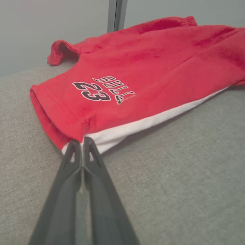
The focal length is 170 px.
- How far into the scene is the point at (239, 166), counting from the camera?
- 16.2 cm
- How far into the scene is the point at (34, 14), counting from the camera?
- 37.1 cm
- How far into the scene is the point at (136, 22), counting from the camera?
- 59.0 cm
- How far into the scene is the point at (124, 81), counting from the camera?
- 19.1 cm
- How far into the scene is the point at (26, 94), counting from the camera?
- 19.8 cm
- How far into the scene is the point at (198, 110), counting from the camera?
- 19.6 cm
